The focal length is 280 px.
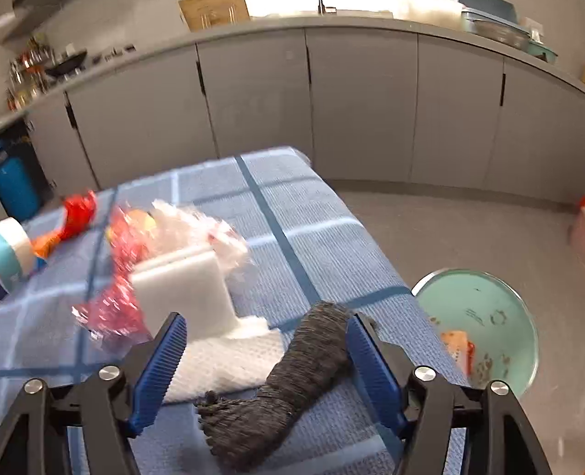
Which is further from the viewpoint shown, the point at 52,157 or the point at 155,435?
the point at 52,157

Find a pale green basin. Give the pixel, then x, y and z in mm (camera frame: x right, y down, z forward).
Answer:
(489, 311), at (318, 113, 362)

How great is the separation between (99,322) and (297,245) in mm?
190

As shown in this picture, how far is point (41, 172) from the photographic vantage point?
4.332 ft

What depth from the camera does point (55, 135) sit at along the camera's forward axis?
114.8 cm

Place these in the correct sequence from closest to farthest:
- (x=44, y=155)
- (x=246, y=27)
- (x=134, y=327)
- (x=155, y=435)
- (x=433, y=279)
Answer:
(x=155, y=435) → (x=134, y=327) → (x=433, y=279) → (x=246, y=27) → (x=44, y=155)

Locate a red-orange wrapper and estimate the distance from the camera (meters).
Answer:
[74,215], 0.283 meters

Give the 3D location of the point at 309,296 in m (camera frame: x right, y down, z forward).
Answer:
(0.014, 0.047, 0.225)

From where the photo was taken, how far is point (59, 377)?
156mm

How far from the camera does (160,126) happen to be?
1.132 meters

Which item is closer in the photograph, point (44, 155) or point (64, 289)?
point (64, 289)

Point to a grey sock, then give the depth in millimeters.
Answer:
[292,384], 148 millimeters

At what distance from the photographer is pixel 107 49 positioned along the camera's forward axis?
130.0 cm

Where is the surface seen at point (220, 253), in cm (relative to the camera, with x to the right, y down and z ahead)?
(-5.3, 1.2, 20.8)

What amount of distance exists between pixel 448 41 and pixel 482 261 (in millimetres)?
844

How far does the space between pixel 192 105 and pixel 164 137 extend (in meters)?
0.227

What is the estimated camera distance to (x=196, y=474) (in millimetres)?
115

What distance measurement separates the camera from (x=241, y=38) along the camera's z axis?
0.869 m

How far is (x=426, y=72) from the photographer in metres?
0.866

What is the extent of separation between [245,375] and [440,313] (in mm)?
375
